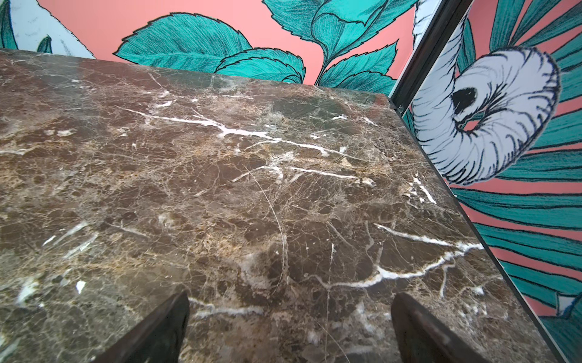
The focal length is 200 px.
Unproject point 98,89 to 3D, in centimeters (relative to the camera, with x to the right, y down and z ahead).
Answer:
(-25.7, -12.4, 27.5)

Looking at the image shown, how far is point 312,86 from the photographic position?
37.2cm

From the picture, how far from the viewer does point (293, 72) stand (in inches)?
15.32

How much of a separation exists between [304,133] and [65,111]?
0.291 metres

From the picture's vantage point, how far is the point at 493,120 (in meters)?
0.275

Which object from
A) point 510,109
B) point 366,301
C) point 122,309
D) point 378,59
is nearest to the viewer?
point 122,309

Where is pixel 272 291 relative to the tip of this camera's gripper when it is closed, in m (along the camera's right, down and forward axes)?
(-0.011, 0.026, 0.065)

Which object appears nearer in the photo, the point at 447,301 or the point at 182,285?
the point at 182,285

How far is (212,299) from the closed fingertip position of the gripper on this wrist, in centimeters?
8.3

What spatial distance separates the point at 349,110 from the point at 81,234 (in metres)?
0.355

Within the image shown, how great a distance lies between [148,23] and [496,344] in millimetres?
552

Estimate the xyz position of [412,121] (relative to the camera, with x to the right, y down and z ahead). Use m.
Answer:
(0.257, -0.126, 0.421)

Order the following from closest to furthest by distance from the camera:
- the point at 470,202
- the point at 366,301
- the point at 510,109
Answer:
the point at 366,301 < the point at 510,109 < the point at 470,202

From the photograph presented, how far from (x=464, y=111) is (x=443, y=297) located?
11.03 inches

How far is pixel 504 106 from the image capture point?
26.3cm

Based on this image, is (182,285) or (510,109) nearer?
(182,285)

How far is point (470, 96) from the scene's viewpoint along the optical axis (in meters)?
0.308

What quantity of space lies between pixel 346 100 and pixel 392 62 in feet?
0.435

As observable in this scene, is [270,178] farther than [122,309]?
Yes

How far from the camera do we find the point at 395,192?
244 millimetres

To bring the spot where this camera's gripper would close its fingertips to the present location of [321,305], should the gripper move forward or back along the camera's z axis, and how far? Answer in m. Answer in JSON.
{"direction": "forward", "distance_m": 0.065}

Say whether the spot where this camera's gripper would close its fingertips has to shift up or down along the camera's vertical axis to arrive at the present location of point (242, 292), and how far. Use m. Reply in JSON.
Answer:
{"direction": "down", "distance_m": 0.026}

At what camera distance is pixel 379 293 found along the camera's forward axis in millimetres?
171

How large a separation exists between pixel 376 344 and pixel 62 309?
8.55 inches

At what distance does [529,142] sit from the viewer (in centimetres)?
23.7

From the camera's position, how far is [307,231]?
0.195m

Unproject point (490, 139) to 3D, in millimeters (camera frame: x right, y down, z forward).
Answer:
(276, -60, 279)
